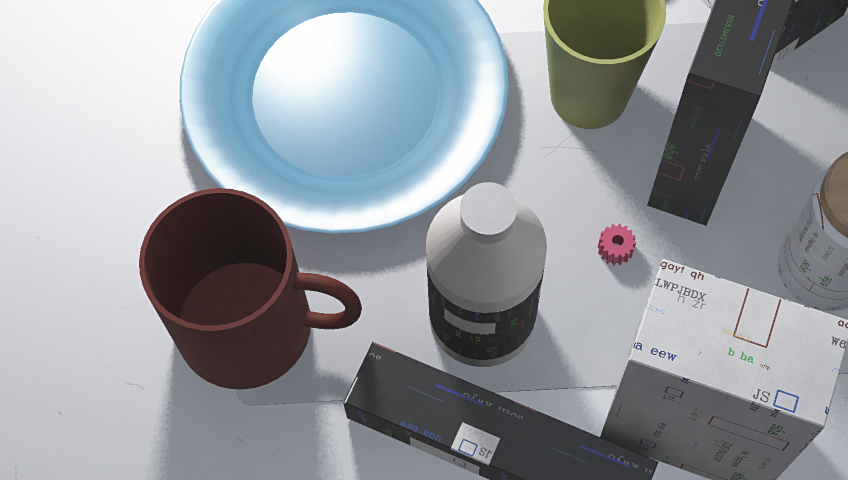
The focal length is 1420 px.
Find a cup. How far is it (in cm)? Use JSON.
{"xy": [603, 37], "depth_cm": 94.0}
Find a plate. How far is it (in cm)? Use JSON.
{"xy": [344, 104], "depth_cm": 95.7}
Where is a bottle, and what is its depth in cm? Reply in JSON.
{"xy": [484, 275], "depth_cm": 76.8}
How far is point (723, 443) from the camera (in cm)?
78.6
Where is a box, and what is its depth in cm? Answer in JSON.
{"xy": [717, 104], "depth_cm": 78.2}
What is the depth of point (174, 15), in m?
0.993
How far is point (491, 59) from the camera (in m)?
0.953
